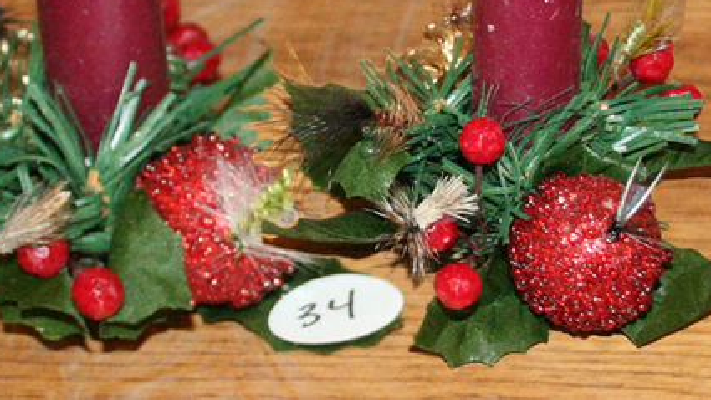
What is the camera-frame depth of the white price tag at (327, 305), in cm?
50.4
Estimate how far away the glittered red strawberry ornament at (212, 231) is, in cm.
49.7
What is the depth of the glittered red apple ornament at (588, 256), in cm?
48.0
